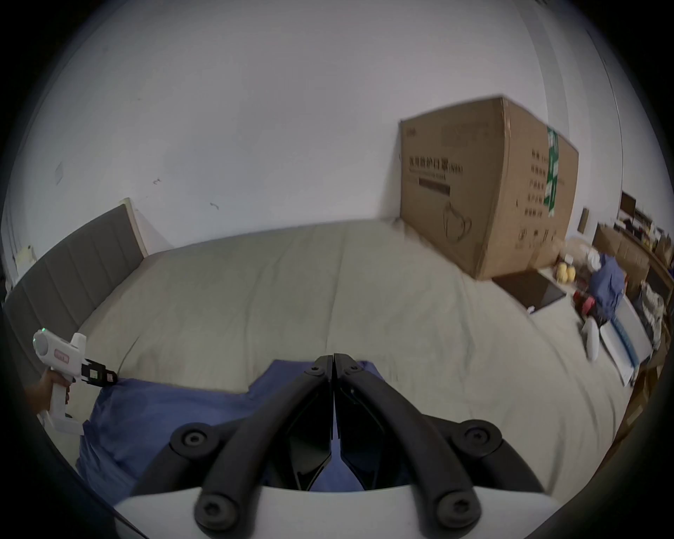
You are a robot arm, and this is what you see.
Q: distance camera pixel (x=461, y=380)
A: 242mm
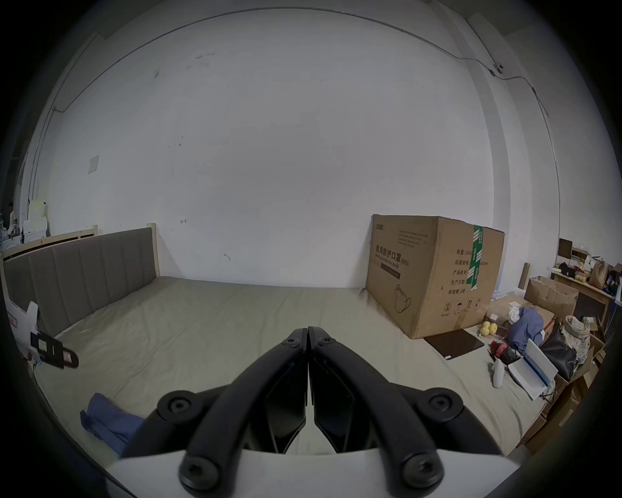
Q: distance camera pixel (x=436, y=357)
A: 489mm
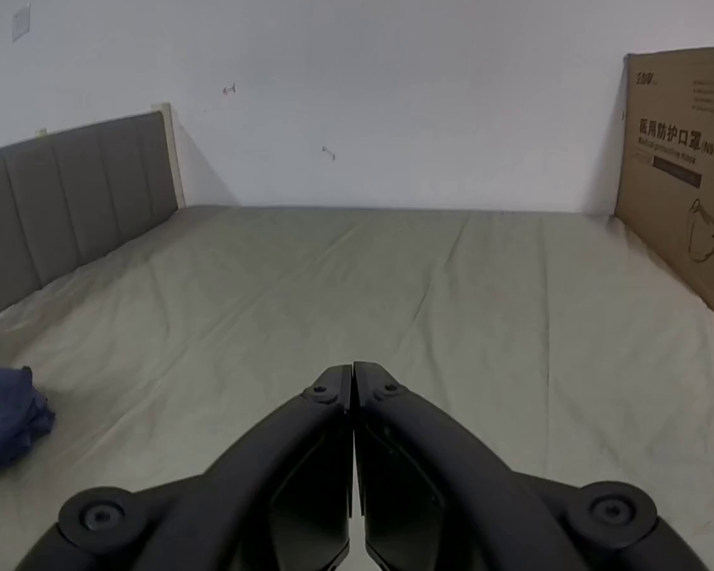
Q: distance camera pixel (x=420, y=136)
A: 959mm
